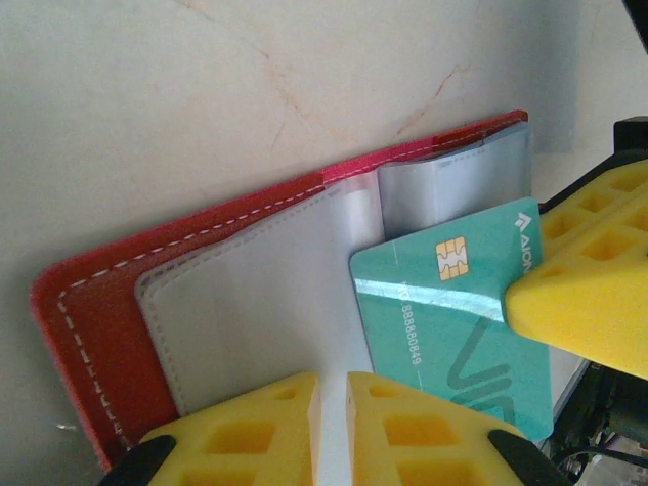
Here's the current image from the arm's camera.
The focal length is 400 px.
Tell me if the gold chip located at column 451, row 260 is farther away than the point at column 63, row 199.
yes
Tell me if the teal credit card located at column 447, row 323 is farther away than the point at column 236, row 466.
yes
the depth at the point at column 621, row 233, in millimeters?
Around 104 mm.
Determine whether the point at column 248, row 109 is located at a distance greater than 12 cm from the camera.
no
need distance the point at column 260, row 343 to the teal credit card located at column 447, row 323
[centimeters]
That's roughly 5.5 cm.
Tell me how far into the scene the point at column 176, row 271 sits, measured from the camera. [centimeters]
7.0 cm from the camera.
